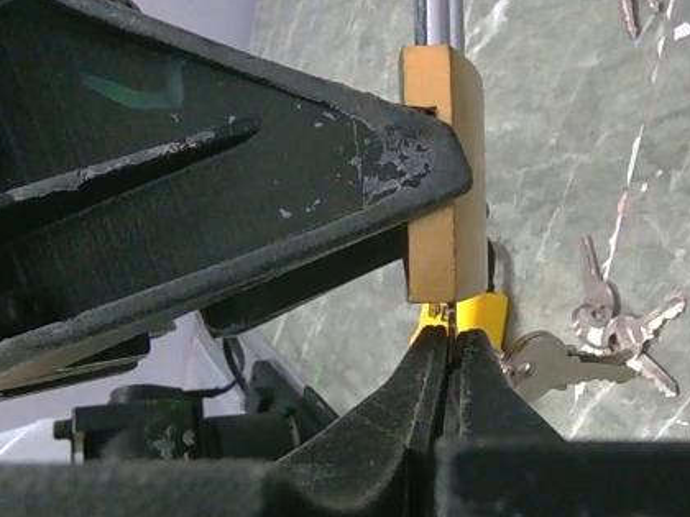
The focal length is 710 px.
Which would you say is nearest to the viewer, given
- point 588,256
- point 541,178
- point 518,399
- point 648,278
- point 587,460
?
point 587,460

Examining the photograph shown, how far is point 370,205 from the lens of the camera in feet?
0.388

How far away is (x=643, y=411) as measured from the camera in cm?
25.4

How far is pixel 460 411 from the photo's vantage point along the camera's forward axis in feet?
0.309

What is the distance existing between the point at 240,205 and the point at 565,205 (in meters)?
0.210

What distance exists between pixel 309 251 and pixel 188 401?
38.1 cm

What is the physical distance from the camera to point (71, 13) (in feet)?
0.413

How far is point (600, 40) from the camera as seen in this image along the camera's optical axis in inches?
11.28

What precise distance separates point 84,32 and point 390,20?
35.4cm

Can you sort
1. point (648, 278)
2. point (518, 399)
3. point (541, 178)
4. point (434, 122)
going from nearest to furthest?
point (518, 399), point (434, 122), point (648, 278), point (541, 178)

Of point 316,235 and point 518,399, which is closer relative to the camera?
point 518,399

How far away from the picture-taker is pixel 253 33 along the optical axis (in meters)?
0.695

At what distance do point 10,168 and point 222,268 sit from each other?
0.040 meters

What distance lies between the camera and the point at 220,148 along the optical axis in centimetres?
12.2

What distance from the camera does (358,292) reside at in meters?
0.469

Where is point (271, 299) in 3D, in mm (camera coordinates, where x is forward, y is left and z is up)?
(185, 17, -10)

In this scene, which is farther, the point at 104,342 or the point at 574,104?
the point at 574,104

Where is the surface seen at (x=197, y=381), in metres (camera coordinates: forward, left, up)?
(0.723, 0.136, -0.118)

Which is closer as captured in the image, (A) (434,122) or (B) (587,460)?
(B) (587,460)

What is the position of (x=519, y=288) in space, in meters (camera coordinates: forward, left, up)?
(0.324, -0.081, -0.014)

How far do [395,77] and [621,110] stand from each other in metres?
0.196

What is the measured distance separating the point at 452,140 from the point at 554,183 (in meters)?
0.204

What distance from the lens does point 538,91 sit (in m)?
0.321
